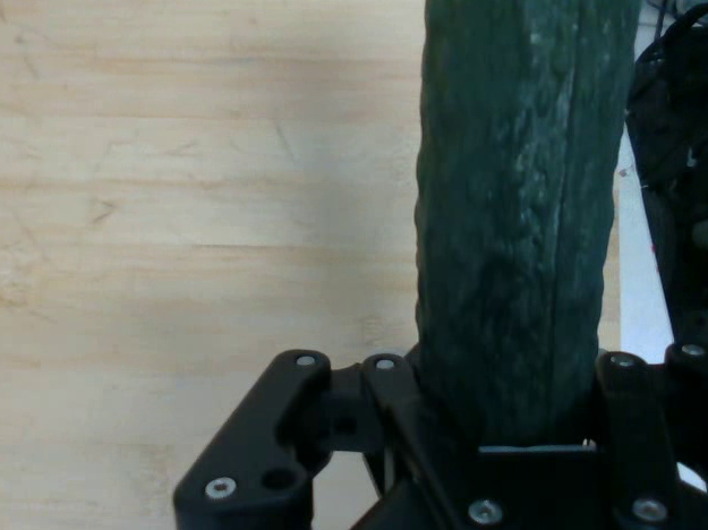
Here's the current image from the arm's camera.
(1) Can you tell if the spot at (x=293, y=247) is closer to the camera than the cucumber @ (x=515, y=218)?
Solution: no
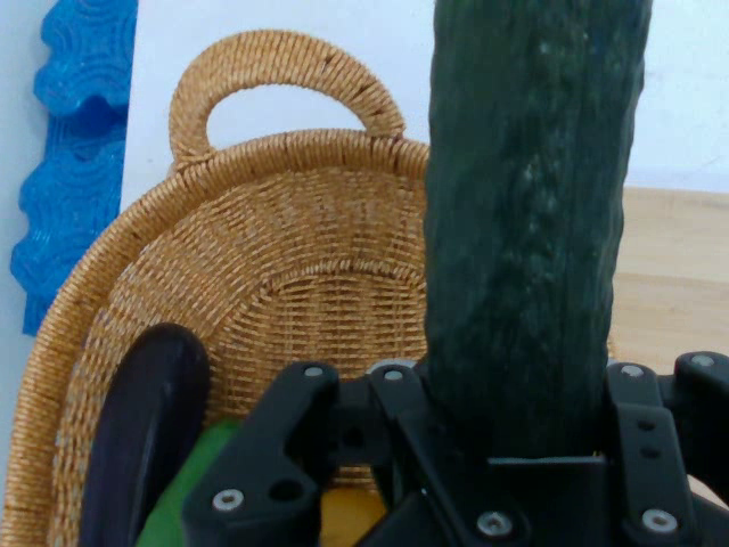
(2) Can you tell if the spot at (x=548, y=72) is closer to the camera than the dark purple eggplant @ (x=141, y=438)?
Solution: yes
